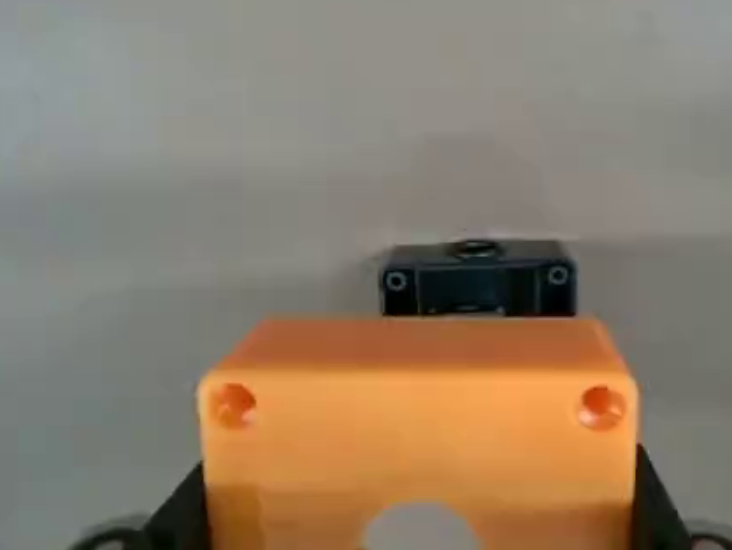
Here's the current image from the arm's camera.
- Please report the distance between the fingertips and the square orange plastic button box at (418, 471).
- Roughly 4.0 cm.
